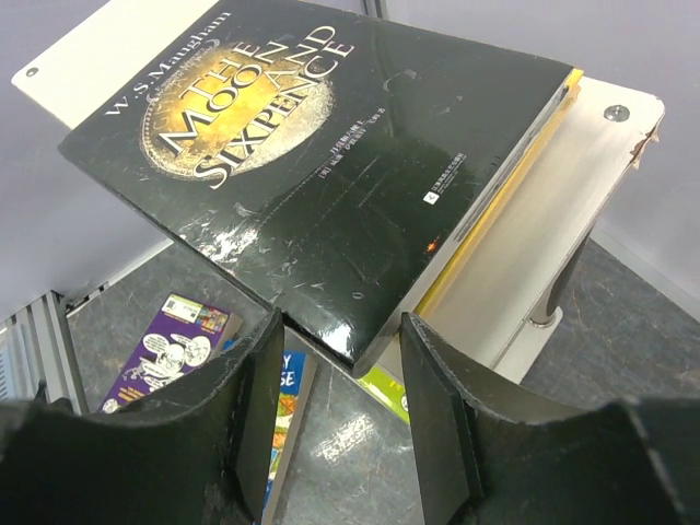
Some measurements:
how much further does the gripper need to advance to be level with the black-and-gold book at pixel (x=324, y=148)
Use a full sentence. The black-and-gold book lies ahead of the gripper tips, along the gripper axis, by 2.8 inches.
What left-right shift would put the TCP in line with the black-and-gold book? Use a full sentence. The left/right gap between the gripper fingers and the black-and-gold book measures 0.3 inches left.
